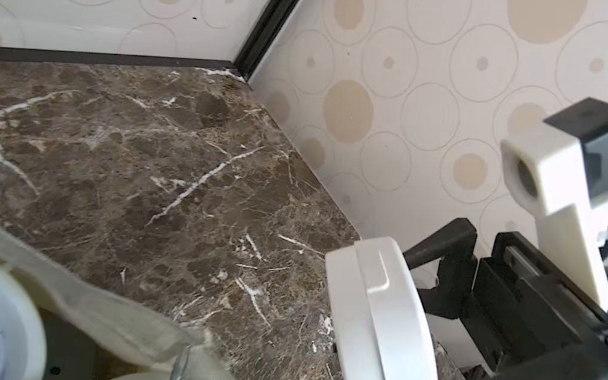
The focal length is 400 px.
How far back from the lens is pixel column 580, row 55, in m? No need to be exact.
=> 0.56 meters
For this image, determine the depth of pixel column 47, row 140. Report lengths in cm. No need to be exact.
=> 48 centimeters
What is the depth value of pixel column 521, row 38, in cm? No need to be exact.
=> 60 centimeters
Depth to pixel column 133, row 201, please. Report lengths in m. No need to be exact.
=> 0.49 meters
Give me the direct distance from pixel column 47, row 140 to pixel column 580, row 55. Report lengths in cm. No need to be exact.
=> 68 centimeters
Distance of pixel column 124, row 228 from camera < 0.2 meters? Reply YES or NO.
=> NO
